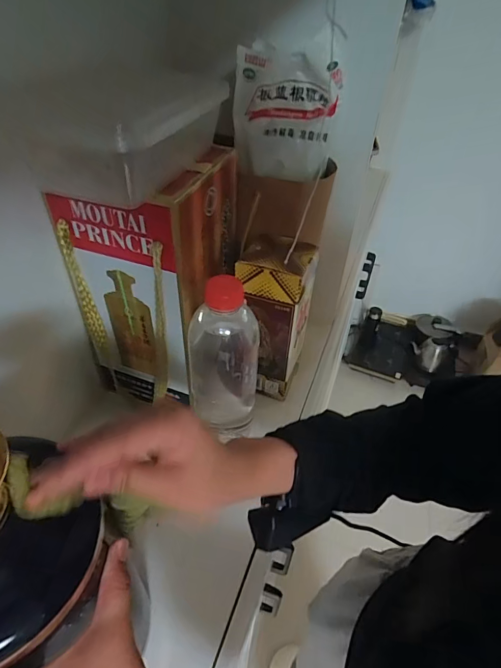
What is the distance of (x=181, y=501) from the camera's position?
0.247m

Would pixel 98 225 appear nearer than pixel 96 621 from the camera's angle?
No

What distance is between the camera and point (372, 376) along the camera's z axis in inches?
69.19

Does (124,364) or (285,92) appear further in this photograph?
(124,364)

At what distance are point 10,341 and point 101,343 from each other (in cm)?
9.9

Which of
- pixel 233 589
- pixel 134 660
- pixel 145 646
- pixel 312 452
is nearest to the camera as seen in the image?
pixel 134 660

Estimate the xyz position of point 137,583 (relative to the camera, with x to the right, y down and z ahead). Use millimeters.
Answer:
(-114, 251, 408)

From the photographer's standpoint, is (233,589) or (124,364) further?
(124,364)

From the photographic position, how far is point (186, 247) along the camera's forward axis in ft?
1.313

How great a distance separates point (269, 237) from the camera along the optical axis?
0.529 m

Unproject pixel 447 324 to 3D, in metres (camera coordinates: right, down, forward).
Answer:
(0.858, -0.043, 1.765)

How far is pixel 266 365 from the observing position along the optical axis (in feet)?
1.873

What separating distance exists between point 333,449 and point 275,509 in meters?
0.071

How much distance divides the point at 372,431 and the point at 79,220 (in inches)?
13.76

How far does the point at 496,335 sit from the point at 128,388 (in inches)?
59.74

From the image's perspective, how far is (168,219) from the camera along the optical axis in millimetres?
369

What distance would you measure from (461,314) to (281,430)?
1775 mm

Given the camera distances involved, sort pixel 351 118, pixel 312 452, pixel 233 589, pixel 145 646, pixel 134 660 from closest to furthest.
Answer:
1. pixel 134 660
2. pixel 312 452
3. pixel 145 646
4. pixel 233 589
5. pixel 351 118

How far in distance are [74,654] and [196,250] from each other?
330 millimetres

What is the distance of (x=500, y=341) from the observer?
5.151 ft

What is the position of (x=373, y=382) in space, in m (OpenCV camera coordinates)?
(0.523, 0.205, 1.728)

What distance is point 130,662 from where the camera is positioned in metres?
0.224

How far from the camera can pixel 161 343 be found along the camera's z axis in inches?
18.57
